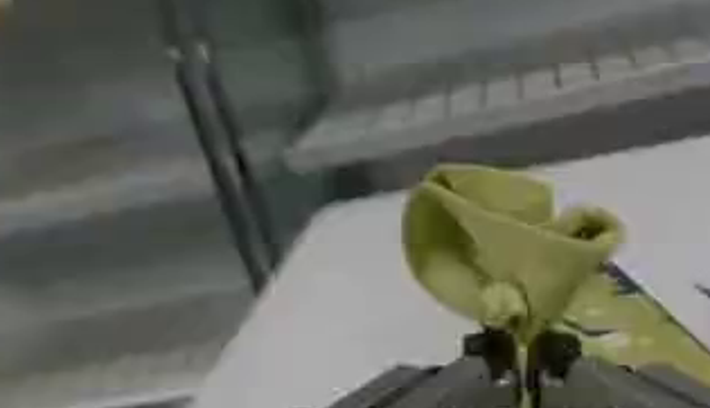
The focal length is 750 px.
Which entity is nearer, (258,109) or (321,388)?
(321,388)

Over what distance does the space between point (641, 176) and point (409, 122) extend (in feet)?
1.875

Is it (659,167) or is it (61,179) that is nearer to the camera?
(659,167)

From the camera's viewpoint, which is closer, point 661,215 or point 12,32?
point 661,215

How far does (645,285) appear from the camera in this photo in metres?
0.403

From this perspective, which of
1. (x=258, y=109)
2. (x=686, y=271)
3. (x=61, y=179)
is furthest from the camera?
(x=61, y=179)

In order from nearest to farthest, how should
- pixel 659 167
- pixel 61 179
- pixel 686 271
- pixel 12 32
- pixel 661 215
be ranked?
pixel 686 271, pixel 661 215, pixel 659 167, pixel 61 179, pixel 12 32

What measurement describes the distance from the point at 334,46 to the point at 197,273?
1.793 ft

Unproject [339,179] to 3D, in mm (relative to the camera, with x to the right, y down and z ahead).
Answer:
(-25, -49, 1469)

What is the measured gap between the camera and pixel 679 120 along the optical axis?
1.320 meters

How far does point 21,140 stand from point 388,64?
75.3 centimetres

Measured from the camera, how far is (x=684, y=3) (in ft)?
4.123

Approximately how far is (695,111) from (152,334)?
1.114 meters

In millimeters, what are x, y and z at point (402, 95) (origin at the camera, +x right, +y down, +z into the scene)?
(82, -181, 1244)

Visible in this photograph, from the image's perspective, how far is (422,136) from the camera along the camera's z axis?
1071mm

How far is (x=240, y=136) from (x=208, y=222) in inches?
20.36

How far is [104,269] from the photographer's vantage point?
5.378 feet

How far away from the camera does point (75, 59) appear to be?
59.22 inches

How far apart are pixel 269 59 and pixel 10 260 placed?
0.817m

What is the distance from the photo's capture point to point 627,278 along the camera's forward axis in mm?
417

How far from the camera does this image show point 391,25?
54.77 inches

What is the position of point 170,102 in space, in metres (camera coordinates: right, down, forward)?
(-0.345, -0.196, 1.489)

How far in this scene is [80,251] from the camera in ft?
5.362
